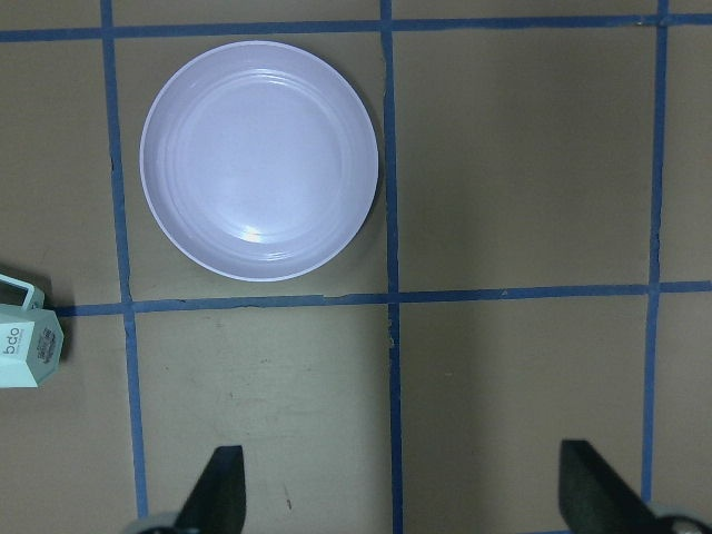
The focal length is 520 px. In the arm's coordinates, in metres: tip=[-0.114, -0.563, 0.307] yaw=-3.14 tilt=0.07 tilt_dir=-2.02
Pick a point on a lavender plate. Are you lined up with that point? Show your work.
Lavender plate: at (258, 158)
Where the gripper would land: (365, 313)
Error right in the picture ≈ -0.092 m
Error up in the picture ≈ 0.141 m
Picture right, in the arm's axes = (cos(yaw), sin(yaw)) = (cos(-3.14), sin(-3.14)) = (-1.000, -0.002)
Picture up, in the arm's axes = (-sin(yaw), cos(yaw)) = (0.002, -1.000)
Move = error right × picture right + error up × picture up = -0.092 × (-1.000, -0.002) + 0.141 × (0.002, -1.000) = (0.092, -0.141) m
New position = tip + move = (-0.114, -0.563) + (0.092, -0.141) = (-0.022, -0.704) m
Distance to move = √(0.092² + (-0.141)²) = 0.168 m
Lined up (within 0.02 m)? 0.168 ≥ 0.02, so no
